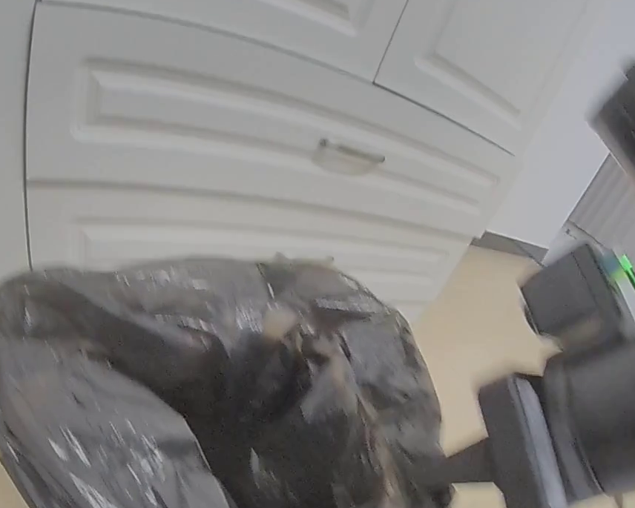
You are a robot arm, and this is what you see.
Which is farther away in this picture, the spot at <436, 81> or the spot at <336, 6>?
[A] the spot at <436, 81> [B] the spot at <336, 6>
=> A
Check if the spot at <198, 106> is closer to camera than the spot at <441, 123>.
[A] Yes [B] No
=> A
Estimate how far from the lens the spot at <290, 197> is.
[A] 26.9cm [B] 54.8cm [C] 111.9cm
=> B
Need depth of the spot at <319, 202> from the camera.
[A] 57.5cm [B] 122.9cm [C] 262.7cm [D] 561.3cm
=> A
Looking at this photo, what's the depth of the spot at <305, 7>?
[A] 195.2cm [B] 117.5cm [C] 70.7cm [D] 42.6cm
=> D
